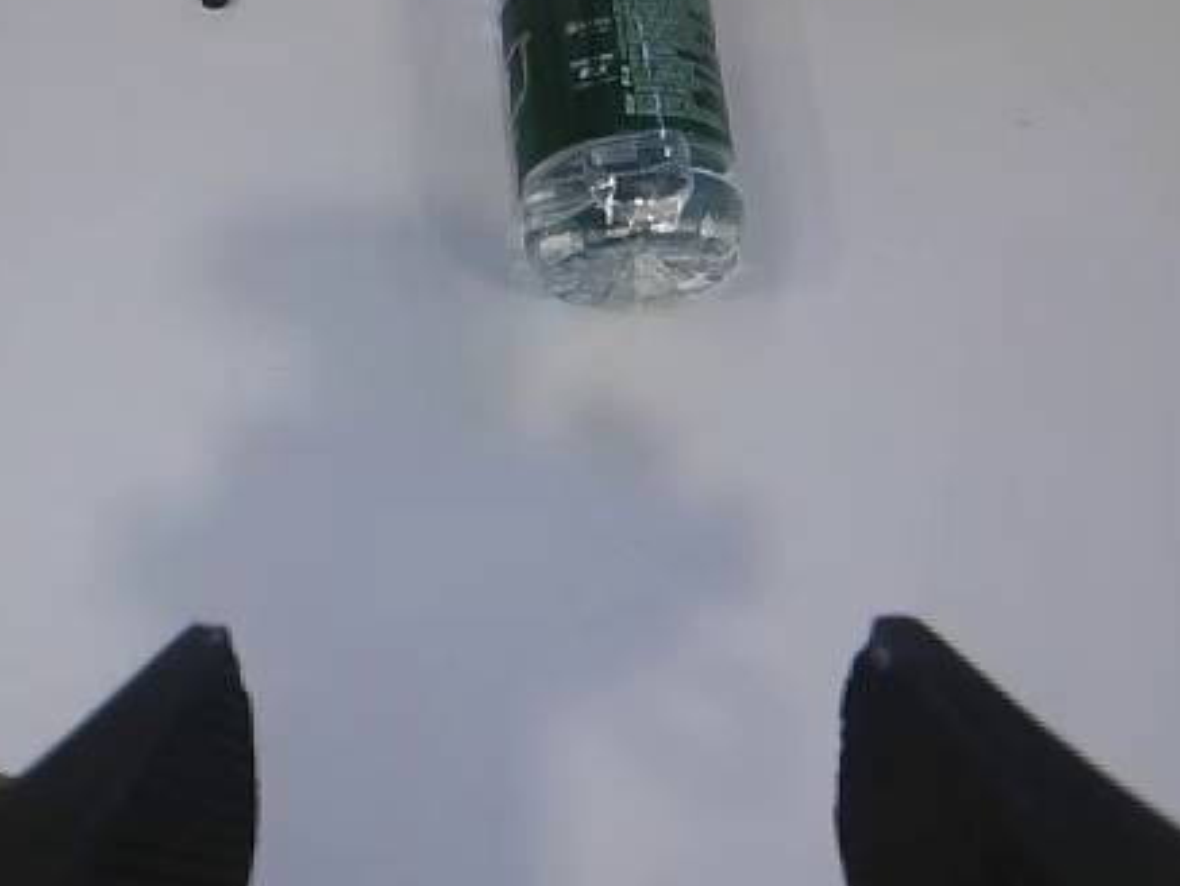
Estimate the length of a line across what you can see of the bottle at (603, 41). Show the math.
Real size ≈ 5.8 cm
Endpoints: (500, 56), (714, 26)
Size in pixels = √((714 − 500)² + (56 − 26)²) = 216 px
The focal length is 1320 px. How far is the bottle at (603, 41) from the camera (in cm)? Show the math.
Depth = focal length × real size / size in pixels = 1320 × 5.8 / 216 = 35.4 cm
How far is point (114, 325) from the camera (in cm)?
38.0
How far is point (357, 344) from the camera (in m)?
0.379
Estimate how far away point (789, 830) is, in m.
0.341
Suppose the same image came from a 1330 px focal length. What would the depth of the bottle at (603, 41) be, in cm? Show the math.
Depth = focal length × real size / size in pixels = 1330 × 5.8 / 216 = 35.7 cm
